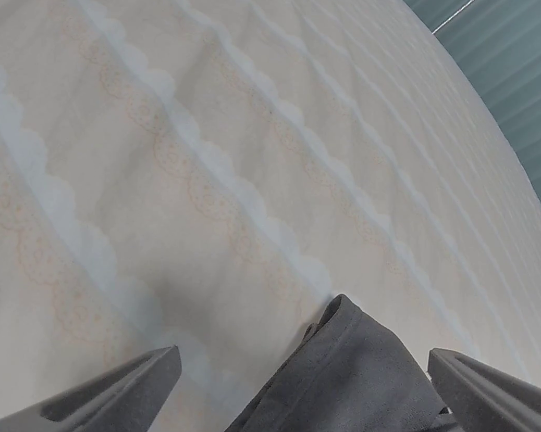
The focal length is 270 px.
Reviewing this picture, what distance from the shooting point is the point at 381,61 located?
332mm

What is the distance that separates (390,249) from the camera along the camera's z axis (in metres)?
0.190

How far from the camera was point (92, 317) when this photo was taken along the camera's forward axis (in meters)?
0.092

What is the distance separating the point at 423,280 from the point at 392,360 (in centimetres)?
9.0

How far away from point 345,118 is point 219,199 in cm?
14.4

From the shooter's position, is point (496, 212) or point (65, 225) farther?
point (496, 212)

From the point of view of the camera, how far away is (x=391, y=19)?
1.688 ft

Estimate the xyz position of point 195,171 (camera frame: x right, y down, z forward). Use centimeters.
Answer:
(-3.9, -2.3, 13.8)

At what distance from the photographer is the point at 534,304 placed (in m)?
0.359

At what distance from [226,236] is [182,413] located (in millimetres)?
82

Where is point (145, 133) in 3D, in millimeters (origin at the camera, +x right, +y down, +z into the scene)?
(-64, -42, 130)

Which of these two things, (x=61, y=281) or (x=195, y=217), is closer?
(x=61, y=281)

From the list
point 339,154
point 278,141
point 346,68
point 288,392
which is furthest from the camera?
point 346,68

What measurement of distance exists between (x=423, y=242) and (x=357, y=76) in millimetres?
191

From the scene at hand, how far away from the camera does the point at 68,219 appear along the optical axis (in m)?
0.099

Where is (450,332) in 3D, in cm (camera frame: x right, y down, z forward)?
(15.5, 10.2, 19.3)

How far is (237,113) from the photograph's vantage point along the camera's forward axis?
166mm

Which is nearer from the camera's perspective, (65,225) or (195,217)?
(65,225)

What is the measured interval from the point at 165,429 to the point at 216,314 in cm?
5.4

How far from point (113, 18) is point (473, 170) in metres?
0.503

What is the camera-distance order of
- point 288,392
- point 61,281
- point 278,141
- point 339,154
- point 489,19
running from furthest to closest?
point 489,19 > point 339,154 > point 278,141 > point 288,392 > point 61,281

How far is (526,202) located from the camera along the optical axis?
61.3 cm

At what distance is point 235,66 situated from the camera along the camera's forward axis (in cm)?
18.1
